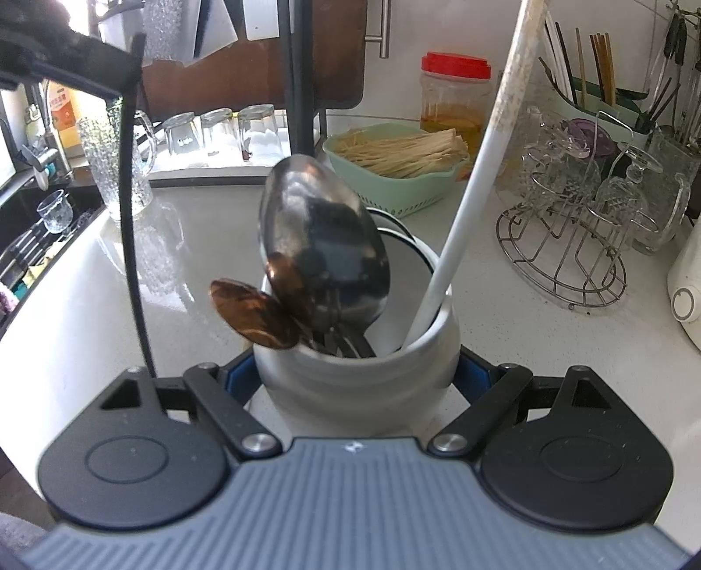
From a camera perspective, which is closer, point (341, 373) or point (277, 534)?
point (277, 534)

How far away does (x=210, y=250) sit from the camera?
312 mm

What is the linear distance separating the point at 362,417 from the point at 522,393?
44 mm

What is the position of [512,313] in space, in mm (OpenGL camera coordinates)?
(133, -38, -253)

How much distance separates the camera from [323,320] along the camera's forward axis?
8.6 cm

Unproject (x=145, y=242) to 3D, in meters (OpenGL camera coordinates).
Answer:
(-0.251, 0.032, -0.324)

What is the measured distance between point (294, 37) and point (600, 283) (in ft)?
1.380

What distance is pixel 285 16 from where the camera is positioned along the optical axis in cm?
25.2

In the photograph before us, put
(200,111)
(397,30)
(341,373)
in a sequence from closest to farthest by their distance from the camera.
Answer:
(341,373) < (397,30) < (200,111)

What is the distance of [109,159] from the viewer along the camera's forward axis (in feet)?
1.013

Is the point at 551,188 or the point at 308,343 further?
the point at 551,188

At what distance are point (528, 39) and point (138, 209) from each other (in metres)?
0.469

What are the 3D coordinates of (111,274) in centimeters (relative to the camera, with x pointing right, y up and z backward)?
(-27.4, -0.6, -28.6)

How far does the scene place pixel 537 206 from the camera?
0.329 meters

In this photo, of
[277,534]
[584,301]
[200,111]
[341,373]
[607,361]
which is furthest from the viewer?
[200,111]

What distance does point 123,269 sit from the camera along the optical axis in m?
0.291

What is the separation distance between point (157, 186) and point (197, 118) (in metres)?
0.123

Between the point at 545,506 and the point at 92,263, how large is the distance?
0.445m

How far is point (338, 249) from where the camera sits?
0.083 metres

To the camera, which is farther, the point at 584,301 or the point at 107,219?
the point at 107,219

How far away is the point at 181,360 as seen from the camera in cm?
21.9

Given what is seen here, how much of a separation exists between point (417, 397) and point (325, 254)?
0.164ft

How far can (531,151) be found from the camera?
0.922 ft
